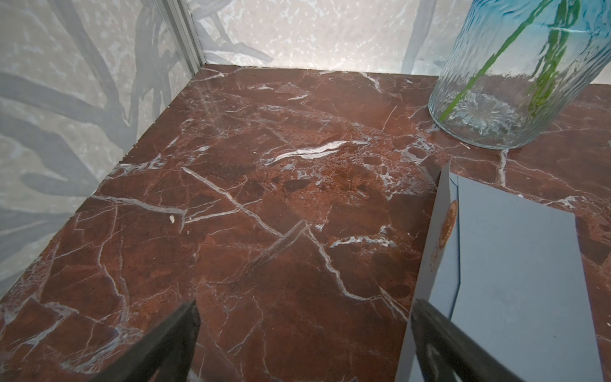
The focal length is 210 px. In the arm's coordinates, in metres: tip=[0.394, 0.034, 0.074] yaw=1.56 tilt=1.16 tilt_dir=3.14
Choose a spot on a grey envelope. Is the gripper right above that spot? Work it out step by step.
Grey envelope: at (515, 271)
Where the gripper would land: (305, 335)
Error right in the picture ≈ 0.165 m
Error up in the picture ≈ 0.039 m
Picture right, in the arm's axes = (cos(yaw), sin(yaw)) = (cos(1.56), sin(1.56)) = (0.011, 1.000)
Picture up, in the arm's axes = (-sin(yaw), cos(yaw)) = (-1.000, 0.011)
Move = error right × picture right + error up × picture up = 0.165 × (0.011, 1.000) + 0.039 × (-1.000, 0.011) = (-0.037, 0.165) m
New position = tip + move = (0.394, 0.034) + (-0.037, 0.165) = (0.357, 0.199) m
Distance to move = √((-0.037)² + 0.165²) = 0.169 m
Lined up (within 0.02 m)? 0.169 ≥ 0.02, so no
